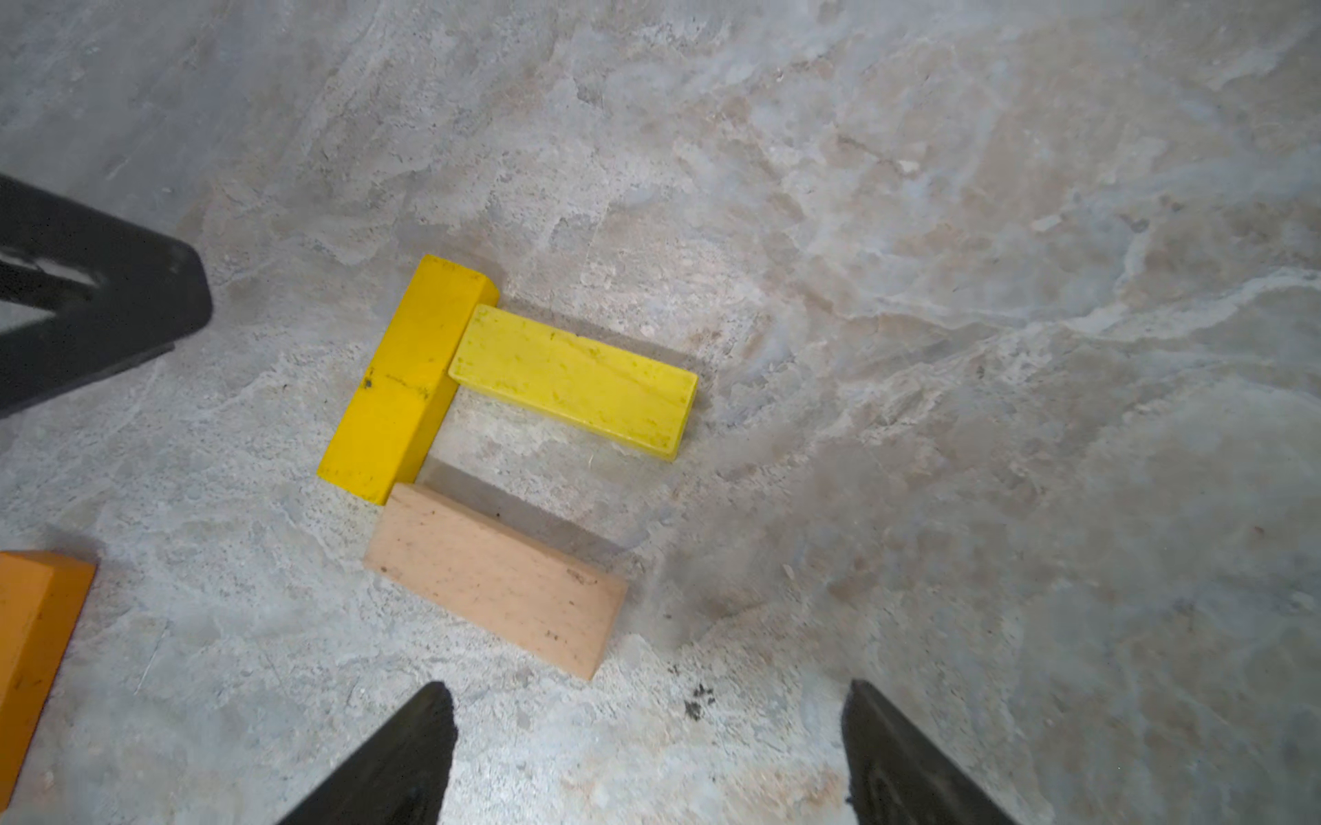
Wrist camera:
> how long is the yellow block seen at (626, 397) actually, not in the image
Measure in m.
0.091m
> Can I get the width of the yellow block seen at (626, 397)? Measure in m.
0.030m
